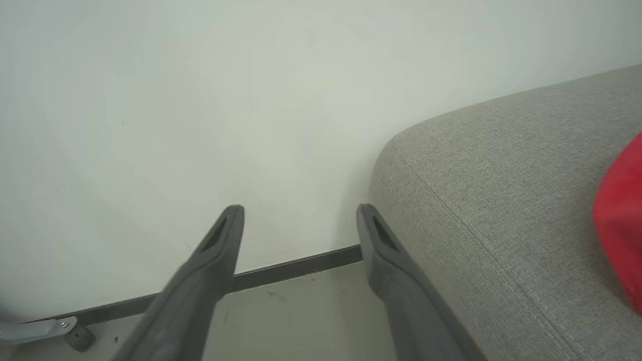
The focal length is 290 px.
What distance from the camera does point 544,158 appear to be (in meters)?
0.25

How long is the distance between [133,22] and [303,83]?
0.757ft

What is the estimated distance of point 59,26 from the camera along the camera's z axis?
353mm

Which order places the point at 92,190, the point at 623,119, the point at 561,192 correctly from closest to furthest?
1. the point at 561,192
2. the point at 623,119
3. the point at 92,190

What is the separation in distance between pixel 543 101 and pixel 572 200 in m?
0.19

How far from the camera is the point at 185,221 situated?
1.718 ft

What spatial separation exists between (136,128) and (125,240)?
23.8 cm

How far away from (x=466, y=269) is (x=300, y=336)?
39.7 cm

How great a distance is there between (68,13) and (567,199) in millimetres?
561

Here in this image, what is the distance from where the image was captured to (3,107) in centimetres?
38.5

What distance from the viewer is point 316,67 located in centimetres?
41.9

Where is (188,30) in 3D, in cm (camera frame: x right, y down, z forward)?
(-17.1, -19.5, 37.8)

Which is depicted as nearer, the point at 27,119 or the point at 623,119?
the point at 623,119

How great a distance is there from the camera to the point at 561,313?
15.8 cm

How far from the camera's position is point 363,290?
22.17 inches

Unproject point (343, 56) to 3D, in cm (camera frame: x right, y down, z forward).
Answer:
(3.1, -17.4, 41.5)

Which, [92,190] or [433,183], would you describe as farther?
[92,190]

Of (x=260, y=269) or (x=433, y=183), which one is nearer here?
(x=433, y=183)

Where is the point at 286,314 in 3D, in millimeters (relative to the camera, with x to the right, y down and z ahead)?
(-70, 271, 554)

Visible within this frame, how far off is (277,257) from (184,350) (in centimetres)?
55.8

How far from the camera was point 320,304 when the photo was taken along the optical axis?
1.829 feet

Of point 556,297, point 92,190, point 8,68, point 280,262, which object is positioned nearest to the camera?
point 556,297

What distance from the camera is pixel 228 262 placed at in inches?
3.28
